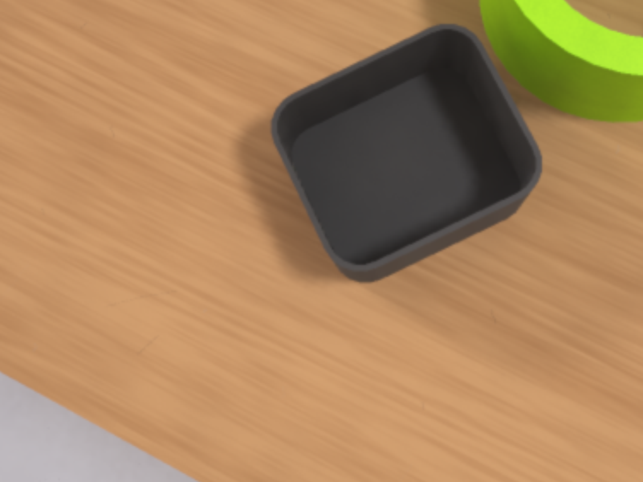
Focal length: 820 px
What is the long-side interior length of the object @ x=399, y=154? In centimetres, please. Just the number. 7
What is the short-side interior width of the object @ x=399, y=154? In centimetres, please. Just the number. 6
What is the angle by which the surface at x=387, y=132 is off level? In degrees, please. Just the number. 0
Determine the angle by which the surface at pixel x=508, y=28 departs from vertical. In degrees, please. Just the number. 0
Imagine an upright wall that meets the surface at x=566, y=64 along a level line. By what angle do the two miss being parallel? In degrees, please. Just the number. 0
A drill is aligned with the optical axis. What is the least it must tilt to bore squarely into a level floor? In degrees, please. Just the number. 10
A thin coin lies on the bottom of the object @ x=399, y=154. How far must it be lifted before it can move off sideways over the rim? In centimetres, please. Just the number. 4
